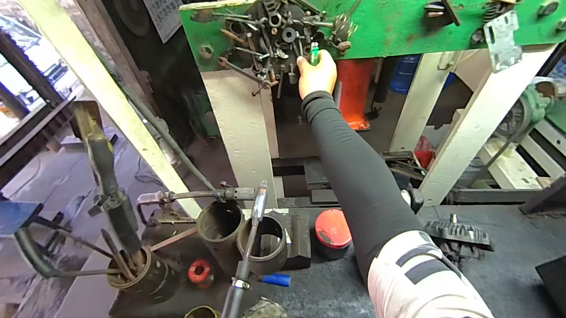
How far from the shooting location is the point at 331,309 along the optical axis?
0.554m

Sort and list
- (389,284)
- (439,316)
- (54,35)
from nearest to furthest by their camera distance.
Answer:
(439,316)
(389,284)
(54,35)

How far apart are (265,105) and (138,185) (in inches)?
64.77

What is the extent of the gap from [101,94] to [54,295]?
2.185 metres

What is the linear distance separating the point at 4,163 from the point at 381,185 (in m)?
2.848

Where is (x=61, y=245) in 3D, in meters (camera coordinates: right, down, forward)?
(-1.830, 0.712, 1.995)

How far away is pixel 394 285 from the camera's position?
9.52 inches

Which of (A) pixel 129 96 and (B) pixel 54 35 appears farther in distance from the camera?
(A) pixel 129 96

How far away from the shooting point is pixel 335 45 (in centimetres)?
48.2

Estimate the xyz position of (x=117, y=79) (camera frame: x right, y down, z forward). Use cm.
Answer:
(-26.8, -12.9, 39.2)

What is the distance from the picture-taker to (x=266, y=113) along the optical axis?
968 millimetres

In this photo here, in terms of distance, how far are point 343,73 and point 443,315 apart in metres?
0.601

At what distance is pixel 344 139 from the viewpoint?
1.201 ft

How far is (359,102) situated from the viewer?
2.404 ft

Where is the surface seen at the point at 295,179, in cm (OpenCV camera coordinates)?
(7.8, 13.0, 152.8)

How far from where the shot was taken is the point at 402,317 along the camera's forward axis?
226 mm

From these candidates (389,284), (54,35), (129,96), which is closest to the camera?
(389,284)

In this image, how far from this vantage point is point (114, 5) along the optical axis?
1.390 metres

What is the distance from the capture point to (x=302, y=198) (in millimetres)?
1018

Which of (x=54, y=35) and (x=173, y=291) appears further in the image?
(x=173, y=291)

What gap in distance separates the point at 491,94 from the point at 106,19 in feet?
5.961

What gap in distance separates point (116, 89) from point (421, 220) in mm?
770

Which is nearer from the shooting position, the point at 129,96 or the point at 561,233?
the point at 129,96
